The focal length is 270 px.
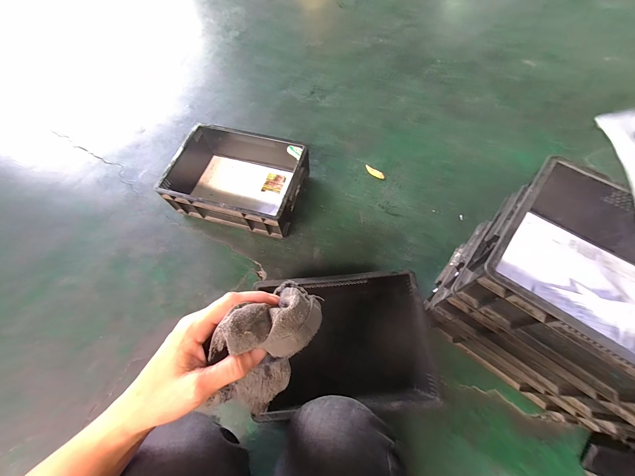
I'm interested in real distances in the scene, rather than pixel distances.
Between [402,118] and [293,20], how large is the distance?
86.2 centimetres

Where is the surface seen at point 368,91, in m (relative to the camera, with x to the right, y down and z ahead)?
(0.190, -0.547, 1.024)

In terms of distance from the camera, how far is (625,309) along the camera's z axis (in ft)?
1.262

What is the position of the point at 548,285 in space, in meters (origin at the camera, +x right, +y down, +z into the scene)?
(0.367, 0.075, 0.436)

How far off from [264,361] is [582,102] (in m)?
1.261

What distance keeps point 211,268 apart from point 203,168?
1.080 ft

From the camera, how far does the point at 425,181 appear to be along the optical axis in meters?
0.827

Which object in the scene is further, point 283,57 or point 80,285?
point 283,57

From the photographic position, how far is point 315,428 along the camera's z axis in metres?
0.273

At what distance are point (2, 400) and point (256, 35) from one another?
1.530 m

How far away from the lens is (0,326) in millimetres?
683

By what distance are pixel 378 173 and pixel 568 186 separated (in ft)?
1.519

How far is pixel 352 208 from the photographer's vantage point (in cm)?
79.2

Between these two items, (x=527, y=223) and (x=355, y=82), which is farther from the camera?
(x=355, y=82)

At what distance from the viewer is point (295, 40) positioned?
48.62 inches

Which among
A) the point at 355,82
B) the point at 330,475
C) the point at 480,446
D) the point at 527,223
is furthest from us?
the point at 355,82

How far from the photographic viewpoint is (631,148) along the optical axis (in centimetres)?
33.9

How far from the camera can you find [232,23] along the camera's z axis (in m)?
1.367

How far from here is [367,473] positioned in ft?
0.853

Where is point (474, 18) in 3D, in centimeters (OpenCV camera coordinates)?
(76.0, -106.3, 132.9)

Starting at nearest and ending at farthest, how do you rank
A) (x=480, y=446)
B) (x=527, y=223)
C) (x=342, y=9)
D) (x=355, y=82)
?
(x=527, y=223) < (x=480, y=446) < (x=355, y=82) < (x=342, y=9)

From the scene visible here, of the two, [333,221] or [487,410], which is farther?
[333,221]

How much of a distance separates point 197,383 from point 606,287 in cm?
60.4
